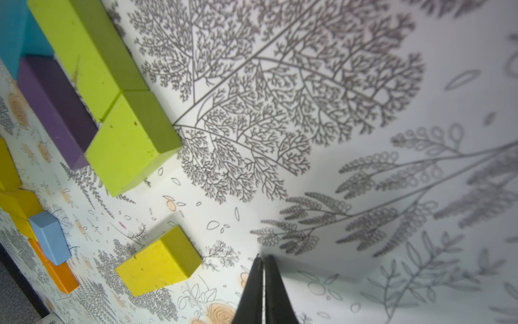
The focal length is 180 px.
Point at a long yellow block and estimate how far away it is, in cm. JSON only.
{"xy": [158, 262], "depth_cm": 11.7}
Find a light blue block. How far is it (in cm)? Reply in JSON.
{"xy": [50, 238], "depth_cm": 21.3}
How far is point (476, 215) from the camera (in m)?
0.06
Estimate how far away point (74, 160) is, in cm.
11.7
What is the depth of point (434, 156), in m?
0.05
